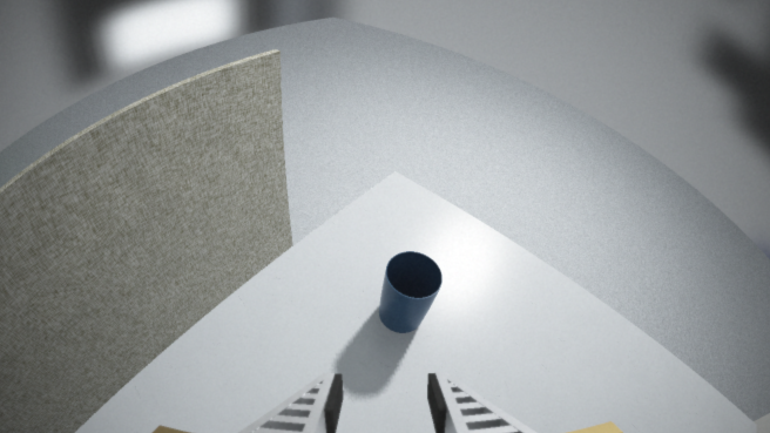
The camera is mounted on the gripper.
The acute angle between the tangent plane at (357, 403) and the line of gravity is 90 deg.
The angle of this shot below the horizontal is 44 deg.
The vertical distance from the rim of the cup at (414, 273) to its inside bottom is 80 millimetres.
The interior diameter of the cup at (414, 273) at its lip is 59 millimetres.
